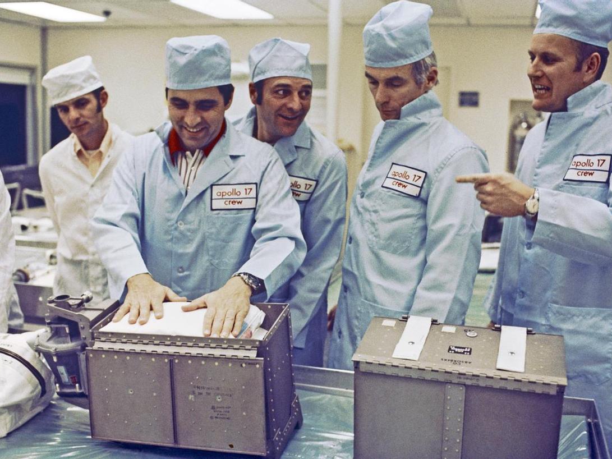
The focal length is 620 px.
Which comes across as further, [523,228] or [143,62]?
[143,62]

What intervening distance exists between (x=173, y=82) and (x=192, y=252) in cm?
46

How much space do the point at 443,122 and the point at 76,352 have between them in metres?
1.10

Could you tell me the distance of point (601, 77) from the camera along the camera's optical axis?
1.64 meters

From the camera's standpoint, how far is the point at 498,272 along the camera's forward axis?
1908mm

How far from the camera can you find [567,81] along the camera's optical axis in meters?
1.58

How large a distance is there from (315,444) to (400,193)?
68 centimetres

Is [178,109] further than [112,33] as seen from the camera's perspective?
No

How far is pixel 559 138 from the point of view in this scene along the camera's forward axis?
5.37ft

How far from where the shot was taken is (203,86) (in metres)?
1.65

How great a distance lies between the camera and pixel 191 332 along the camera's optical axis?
123 cm

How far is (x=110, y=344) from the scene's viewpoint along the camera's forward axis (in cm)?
125

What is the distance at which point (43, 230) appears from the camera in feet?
12.8

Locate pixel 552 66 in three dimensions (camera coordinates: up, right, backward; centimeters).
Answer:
(41, 62, -158)

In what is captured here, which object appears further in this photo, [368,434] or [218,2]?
[218,2]

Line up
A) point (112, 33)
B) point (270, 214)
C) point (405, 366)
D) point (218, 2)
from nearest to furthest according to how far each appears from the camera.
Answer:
point (405, 366) < point (270, 214) < point (218, 2) < point (112, 33)

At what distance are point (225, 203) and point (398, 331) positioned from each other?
0.63m

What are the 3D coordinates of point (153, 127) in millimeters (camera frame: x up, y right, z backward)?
(1174, -1750, -7142)

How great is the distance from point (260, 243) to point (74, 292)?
122 cm

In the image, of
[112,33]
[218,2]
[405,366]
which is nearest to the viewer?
[405,366]

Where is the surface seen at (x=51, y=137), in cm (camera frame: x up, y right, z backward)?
(102, -282, -690)

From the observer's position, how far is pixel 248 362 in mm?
1177

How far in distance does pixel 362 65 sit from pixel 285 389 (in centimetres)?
557
